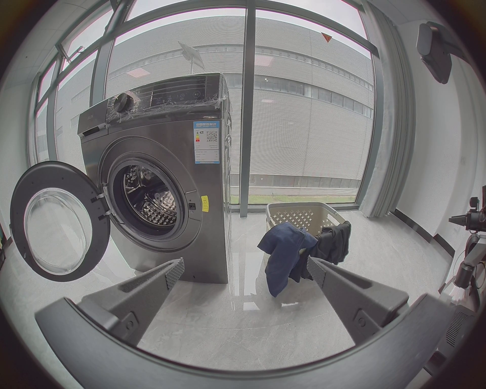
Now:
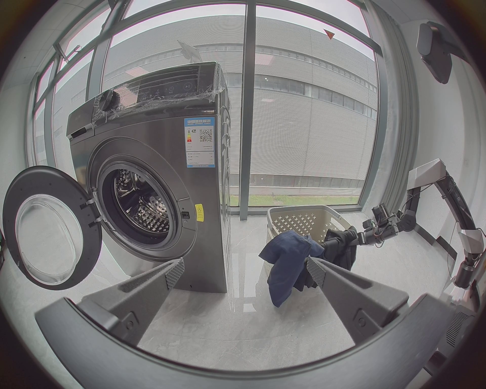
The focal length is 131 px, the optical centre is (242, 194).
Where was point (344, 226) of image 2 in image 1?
[339, 221]
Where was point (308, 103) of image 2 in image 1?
[308, 103]
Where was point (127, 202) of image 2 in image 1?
[134, 198]
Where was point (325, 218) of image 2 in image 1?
[322, 214]
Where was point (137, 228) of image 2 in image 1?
[144, 221]
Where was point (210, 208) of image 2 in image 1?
[214, 200]
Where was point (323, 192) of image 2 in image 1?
[322, 190]
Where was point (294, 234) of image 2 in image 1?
[289, 225]
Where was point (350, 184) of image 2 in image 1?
[349, 184]
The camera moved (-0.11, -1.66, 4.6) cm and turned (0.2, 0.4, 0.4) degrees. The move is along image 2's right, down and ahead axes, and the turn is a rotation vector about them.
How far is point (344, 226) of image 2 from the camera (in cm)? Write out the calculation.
In image 1: (339, 221)
Lens distortion: too large to triangulate
Estimated depth ≈ 52.6 cm
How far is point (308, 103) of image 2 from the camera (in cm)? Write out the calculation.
In image 1: (308, 103)
Lens distortion: too large to triangulate
Estimated depth ≈ 88.7 cm
